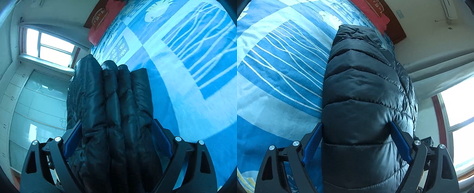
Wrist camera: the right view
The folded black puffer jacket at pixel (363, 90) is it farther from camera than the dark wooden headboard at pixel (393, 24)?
nope
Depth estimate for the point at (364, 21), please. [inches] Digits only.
24.0
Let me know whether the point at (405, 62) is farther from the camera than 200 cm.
nope
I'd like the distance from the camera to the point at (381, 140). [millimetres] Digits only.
96
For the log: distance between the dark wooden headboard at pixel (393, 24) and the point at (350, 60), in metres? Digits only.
1.731
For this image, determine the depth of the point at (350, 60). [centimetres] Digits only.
12.9
